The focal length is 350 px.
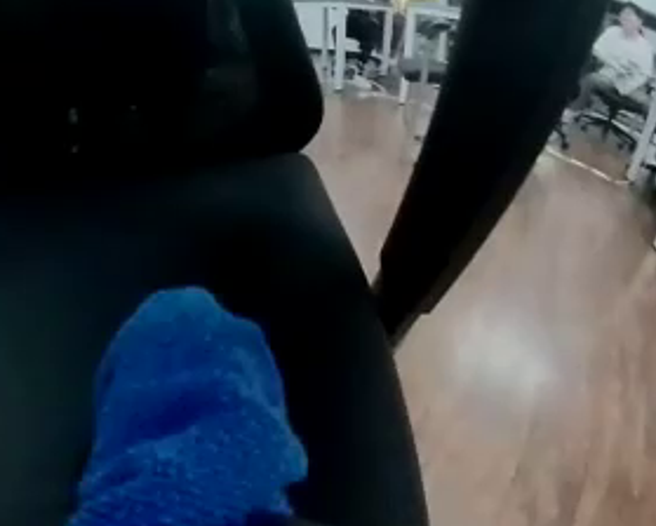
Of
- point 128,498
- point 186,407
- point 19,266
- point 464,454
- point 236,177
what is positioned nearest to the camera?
point 128,498

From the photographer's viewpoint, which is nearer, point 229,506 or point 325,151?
point 229,506

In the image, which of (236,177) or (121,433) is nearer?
(121,433)

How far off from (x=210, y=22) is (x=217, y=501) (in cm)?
33.6

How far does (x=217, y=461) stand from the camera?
0.07 metres

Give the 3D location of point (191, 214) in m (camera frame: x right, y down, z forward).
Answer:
(-0.099, -0.039, 0.258)

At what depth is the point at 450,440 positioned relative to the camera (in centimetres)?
72.1

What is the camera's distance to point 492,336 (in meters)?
0.99

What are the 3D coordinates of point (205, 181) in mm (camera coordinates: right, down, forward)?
(-103, -75, 308)

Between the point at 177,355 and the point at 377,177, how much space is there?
66.85 inches

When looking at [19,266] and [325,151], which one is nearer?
[19,266]

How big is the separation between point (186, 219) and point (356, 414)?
0.592 ft

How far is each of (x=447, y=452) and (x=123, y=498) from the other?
773 mm

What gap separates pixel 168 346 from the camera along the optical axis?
89 mm

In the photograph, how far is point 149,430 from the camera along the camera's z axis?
0.07 m

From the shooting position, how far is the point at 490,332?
1.00 metres

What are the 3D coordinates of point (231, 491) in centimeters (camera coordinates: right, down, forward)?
(-1.8, 5.1, 6.8)

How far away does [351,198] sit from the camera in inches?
59.90

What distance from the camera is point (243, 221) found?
0.26 meters

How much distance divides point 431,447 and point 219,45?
747mm

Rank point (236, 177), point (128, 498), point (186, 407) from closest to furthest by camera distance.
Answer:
point (128, 498) → point (186, 407) → point (236, 177)

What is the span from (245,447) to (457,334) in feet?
3.19

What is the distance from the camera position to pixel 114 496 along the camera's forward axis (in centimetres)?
5.6
